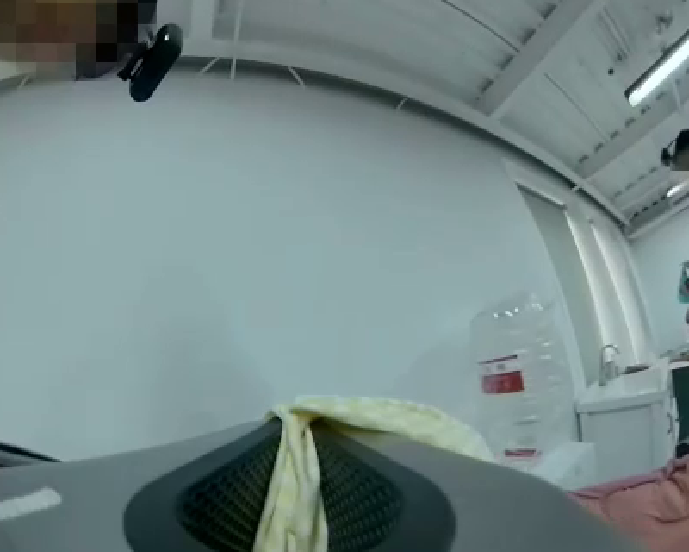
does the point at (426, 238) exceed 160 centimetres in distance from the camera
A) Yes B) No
B
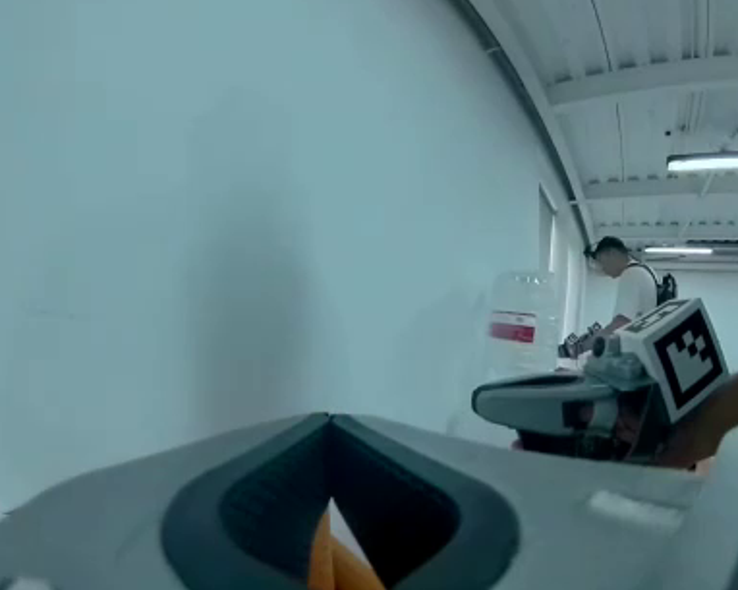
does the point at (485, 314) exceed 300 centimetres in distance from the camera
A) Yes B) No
B
